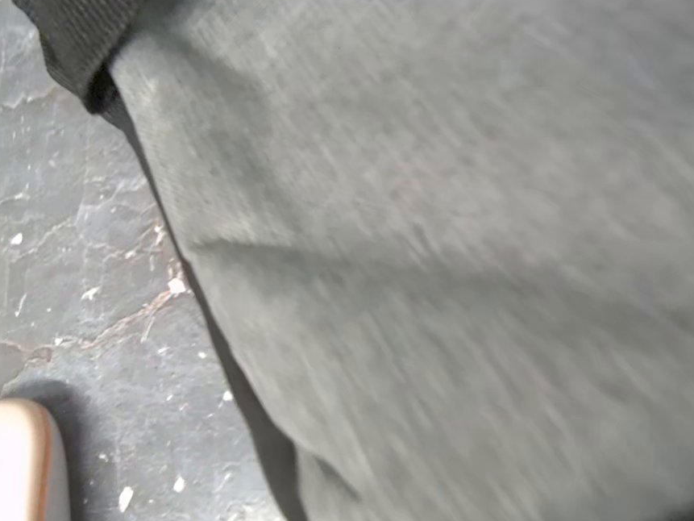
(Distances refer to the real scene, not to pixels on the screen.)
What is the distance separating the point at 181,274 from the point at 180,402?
3.2cm

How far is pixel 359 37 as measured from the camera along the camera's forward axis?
0.094 metres

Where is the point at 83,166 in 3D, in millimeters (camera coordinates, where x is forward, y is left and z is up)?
(169, 83, 27)

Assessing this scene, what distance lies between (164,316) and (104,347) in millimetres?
24

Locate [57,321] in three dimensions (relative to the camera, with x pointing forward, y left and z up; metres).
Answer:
(0.164, 0.089, -0.018)

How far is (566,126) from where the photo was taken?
0.079 metres

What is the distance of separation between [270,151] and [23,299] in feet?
0.391

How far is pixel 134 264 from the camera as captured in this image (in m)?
0.153

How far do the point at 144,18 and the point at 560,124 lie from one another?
3.67 inches

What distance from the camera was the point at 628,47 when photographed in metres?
0.078

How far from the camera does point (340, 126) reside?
9.3 centimetres

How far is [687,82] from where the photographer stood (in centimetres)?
7.6

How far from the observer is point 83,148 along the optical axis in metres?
0.170

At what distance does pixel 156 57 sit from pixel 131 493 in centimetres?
10.4

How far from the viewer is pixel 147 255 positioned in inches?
5.97

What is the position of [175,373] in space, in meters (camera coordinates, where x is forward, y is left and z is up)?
(0.142, 0.046, -0.028)

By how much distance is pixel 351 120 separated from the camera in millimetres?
92

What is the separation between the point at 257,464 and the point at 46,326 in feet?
0.284
